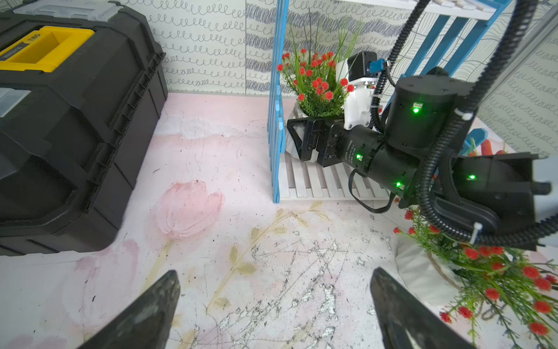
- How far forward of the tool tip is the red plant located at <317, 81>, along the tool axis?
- Estimated 0.22 metres.
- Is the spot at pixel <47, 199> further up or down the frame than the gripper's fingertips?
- The spot at pixel <47, 199> is further up in the frame.
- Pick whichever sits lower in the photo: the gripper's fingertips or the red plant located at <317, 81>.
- In the photo, the gripper's fingertips appear lower than the red plant located at <317, 81>.
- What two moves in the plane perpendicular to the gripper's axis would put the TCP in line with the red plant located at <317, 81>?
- It's 0.06 metres to the right and 0.07 metres up in the gripper's frame.
